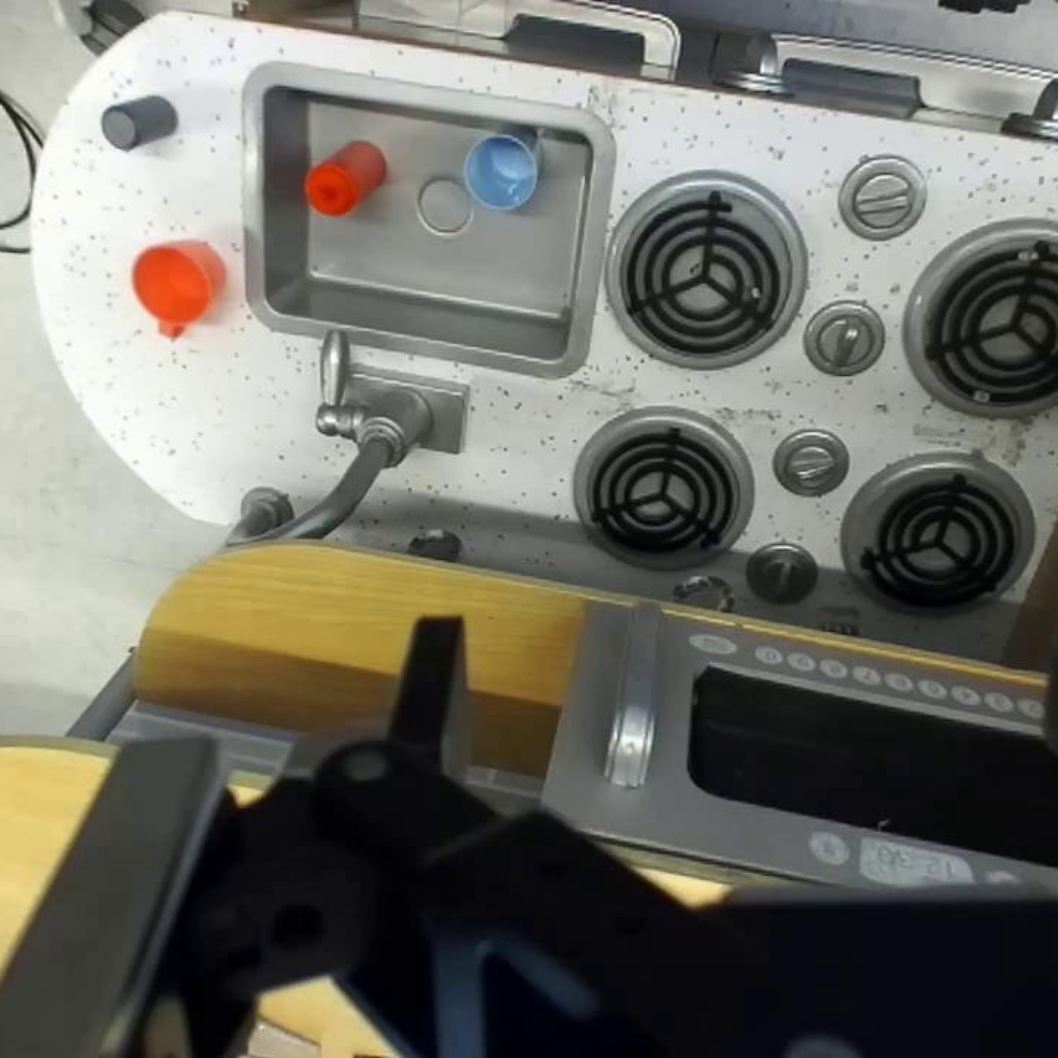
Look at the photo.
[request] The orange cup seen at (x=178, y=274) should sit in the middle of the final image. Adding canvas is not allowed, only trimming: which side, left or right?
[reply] right
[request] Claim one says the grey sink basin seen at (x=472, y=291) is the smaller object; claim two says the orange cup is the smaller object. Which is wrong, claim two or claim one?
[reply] claim one
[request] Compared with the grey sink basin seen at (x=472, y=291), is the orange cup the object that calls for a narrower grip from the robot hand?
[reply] yes
